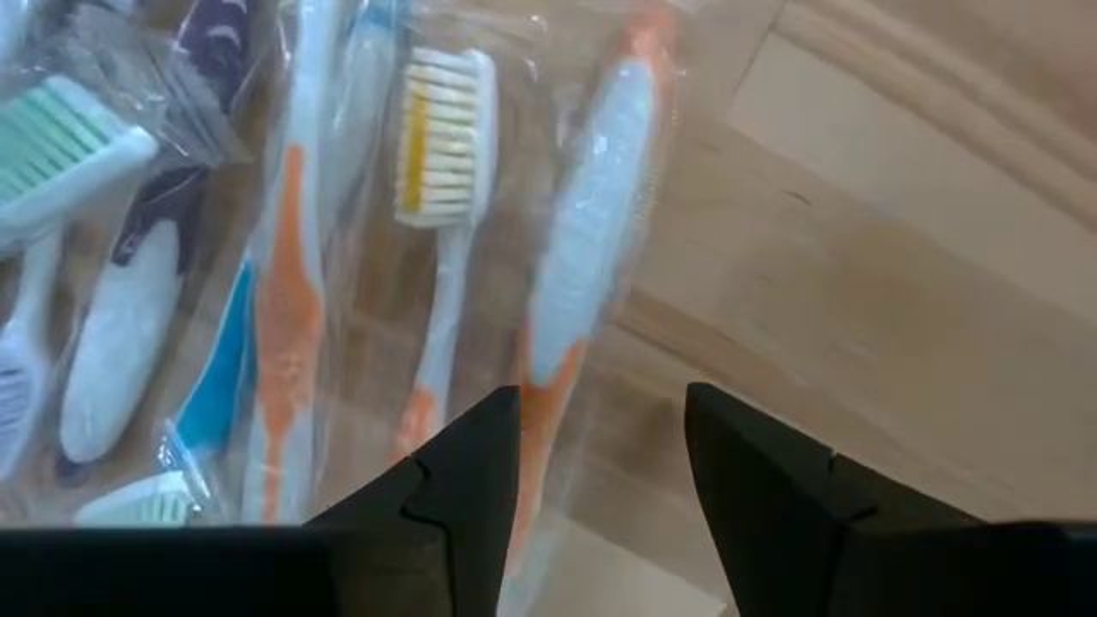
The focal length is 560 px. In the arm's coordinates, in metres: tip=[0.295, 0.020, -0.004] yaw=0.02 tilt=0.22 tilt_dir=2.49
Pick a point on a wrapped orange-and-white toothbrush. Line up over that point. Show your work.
Wrapped orange-and-white toothbrush: at (575, 281)
Where the gripper would land: (615, 389)
Offset right in the picture ≈ -0.008 m
Offset up in the picture ≈ 0.024 m
Picture right, in the arm's axes = (cos(yaw), sin(yaw)) = (cos(0.02), sin(0.02)) = (1.000, 0.020)
Picture up, in the arm's axes = (-sin(yaw), cos(yaw)) = (-0.020, 1.000)
Move = offset right × picture right + offset up × picture up = -0.008 × (1.000, 0.020) + 0.024 × (-0.020, 1.000) = (-0.008, 0.024) m
New position = tip + move = (0.295, 0.020) + (-0.008, 0.024) = (0.287, 0.044) m
Length of the move = √((-0.008)² + 0.024²) = 0.025 m
Lined up before moving (within 0.02 m)? 0.025 ≥ 0.02, so no
